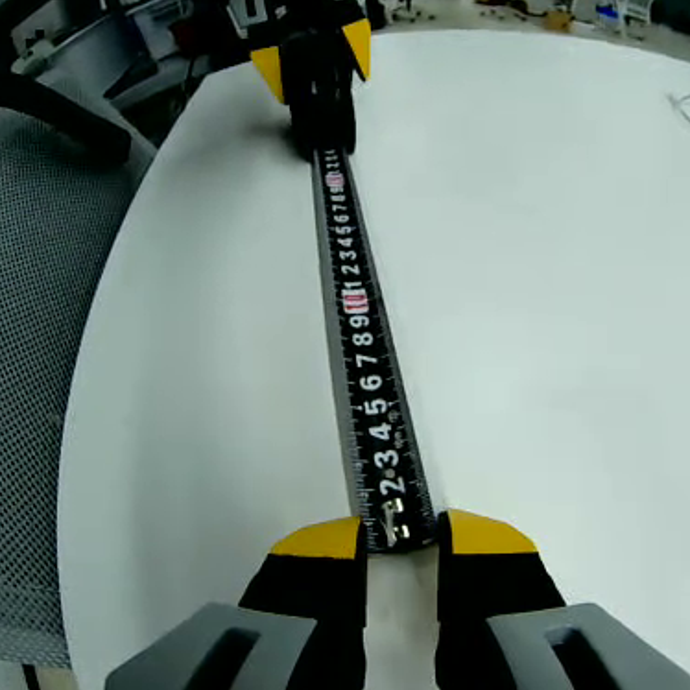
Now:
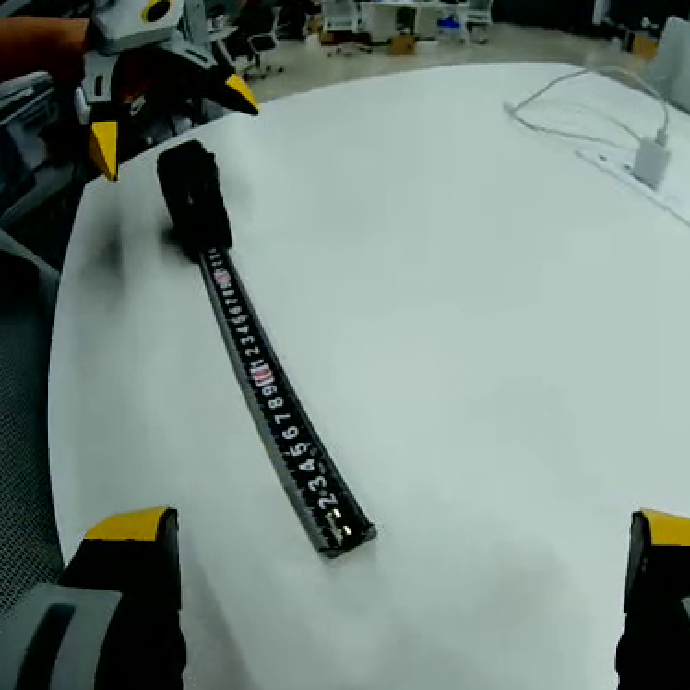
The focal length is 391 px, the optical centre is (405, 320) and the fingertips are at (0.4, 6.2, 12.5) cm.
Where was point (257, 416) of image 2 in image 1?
[334, 345]
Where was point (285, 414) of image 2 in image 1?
[370, 356]
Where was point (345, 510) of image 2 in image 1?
[411, 504]
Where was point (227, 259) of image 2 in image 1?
[346, 163]
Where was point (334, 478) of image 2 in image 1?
[410, 457]
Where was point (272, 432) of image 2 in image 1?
[347, 374]
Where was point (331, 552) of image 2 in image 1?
[375, 552]
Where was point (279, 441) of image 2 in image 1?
[353, 389]
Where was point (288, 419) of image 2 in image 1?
[373, 365]
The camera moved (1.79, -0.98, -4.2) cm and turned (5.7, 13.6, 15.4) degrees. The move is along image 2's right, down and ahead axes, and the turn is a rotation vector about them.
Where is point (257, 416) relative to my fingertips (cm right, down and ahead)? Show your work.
Same point in image 1: (334, 345)
Lens distortion: too large to triangulate
Estimated depth ~ 18.6 cm
Right of the camera ~ -7.6 cm
Down from the camera ~ 4.9 cm
From the fingertips = (right, down, depth) - fingertips = (-7.6, 4.9, 18.6) - (0.4, 6.2, 12.5) = (-8.0, -1.3, 6.1) cm
Between the fingers? no
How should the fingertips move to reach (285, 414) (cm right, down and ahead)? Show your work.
Same point in image 1: (370, 356)
Lens distortion: small
Without the rotation = (370, 356) rotated by (-5.7, -13.6, -15.4) degrees = (290, 420)
Disparity in y = 420 - 414 = 6 px, too small to triangulate
Estimated depth ~ 18.1 cm
Right of the camera ~ -5.9 cm
Down from the camera ~ 4.6 cm
From the fingertips = (right, down, depth) - fingertips = (-5.9, 4.6, 18.1) - (0.4, 6.2, 12.5) = (-6.3, -1.6, 5.6) cm
Between the fingers? no
